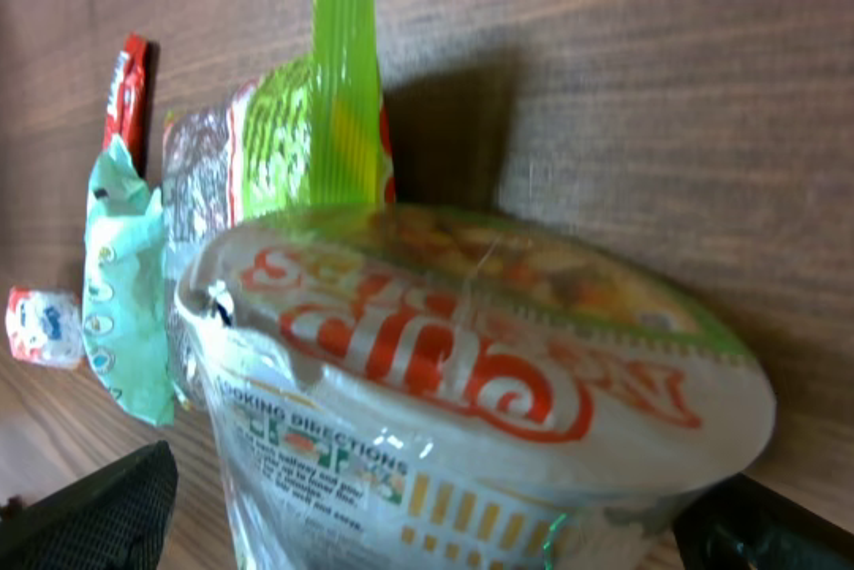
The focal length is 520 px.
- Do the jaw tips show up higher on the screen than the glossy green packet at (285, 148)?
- no
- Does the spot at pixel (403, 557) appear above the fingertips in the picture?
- no
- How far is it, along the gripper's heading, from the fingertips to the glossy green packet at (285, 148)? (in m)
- 0.075 meters
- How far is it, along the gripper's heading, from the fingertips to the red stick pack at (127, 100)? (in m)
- 0.208 meters
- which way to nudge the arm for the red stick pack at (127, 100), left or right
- left
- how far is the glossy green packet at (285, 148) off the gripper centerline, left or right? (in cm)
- left 3.9 centimeters
